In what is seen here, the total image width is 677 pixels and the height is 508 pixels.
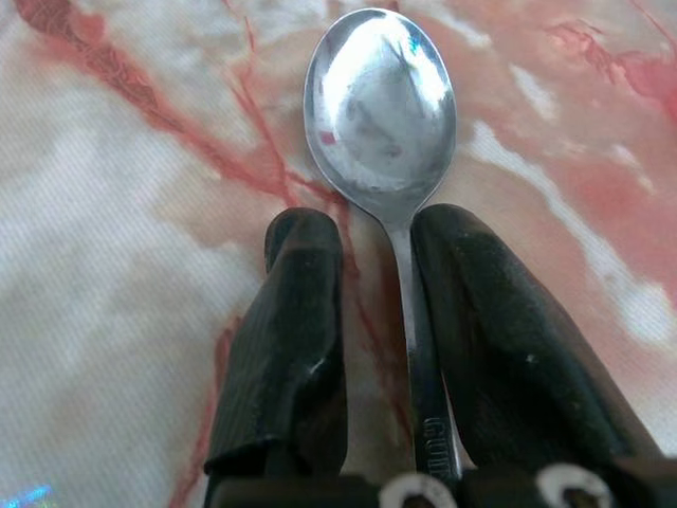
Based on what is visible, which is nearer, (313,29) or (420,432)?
(420,432)

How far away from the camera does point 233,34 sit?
5.44 inches

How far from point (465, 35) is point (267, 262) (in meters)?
0.10

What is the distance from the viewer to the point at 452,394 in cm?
7.8

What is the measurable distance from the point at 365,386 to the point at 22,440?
6.7 cm

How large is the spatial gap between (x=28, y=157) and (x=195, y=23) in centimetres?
6.7

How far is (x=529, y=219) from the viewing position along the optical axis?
0.11 m

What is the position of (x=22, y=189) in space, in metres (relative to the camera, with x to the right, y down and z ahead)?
(-0.081, -0.015, 0.110)

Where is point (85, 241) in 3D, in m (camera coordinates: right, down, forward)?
(-0.061, -0.002, 0.103)

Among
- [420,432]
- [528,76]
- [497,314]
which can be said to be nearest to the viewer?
[497,314]

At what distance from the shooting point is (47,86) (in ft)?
0.42

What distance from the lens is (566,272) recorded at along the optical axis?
0.345ft

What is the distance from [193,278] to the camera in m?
0.10

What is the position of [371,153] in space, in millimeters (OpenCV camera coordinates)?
(9, -26, 119)

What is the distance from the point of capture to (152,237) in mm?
104

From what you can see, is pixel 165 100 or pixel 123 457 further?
pixel 165 100

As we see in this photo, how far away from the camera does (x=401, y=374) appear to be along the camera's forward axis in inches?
3.46

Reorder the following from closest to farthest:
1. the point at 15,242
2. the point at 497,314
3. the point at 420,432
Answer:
the point at 497,314 → the point at 420,432 → the point at 15,242

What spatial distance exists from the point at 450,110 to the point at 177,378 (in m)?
0.10

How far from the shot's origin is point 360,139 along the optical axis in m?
0.12

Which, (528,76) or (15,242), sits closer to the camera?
(15,242)

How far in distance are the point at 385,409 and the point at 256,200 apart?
0.193 ft
